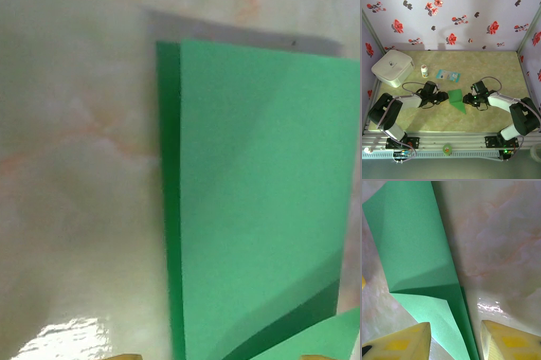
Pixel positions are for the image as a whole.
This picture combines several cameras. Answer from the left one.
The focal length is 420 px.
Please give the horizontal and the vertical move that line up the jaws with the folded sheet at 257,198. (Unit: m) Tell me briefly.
About 0.012 meters right and 0.010 meters up.
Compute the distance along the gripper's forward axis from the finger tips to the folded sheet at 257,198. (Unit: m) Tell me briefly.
0.057 meters ahead.
